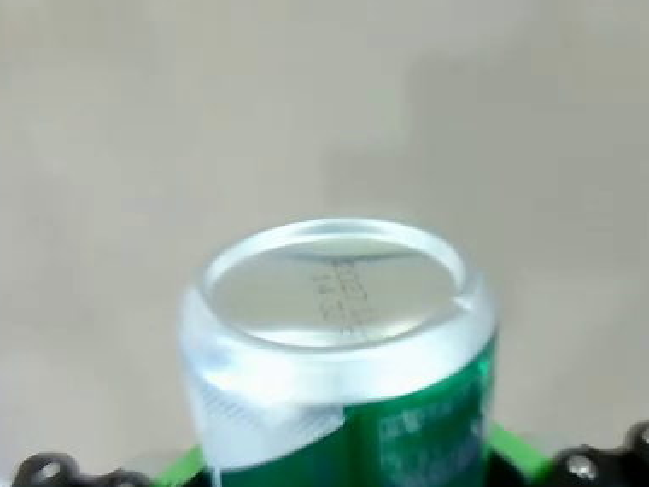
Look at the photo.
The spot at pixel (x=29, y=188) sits 353 millimeters from the camera.
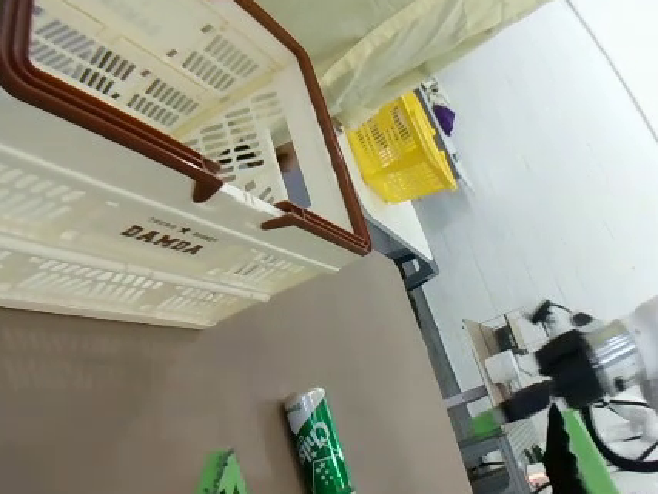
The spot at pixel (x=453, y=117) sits 4794 millimeters from the camera.
